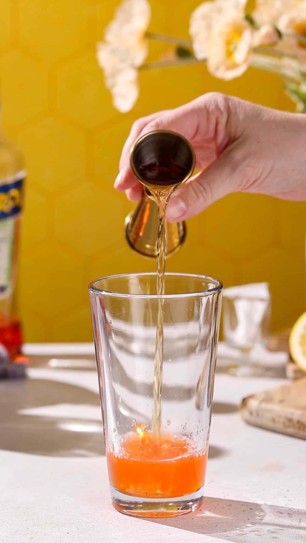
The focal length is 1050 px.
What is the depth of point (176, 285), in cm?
70.2
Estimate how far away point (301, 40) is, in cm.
89.5
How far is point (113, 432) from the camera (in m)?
0.650
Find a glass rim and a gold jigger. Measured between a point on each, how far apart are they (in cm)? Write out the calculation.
Glass rim: pixel (156, 296), depth ≈ 62.7 cm
Gold jigger: pixel (158, 175), depth ≈ 71.0 cm
Difference across the image ≈ 8.1 cm
Depth difference = 71.0 − 62.7 = 8.3 cm
Distance = √(difference across the image² + depth difference²) = √(8.1² + 8.3²) = 11.6 cm
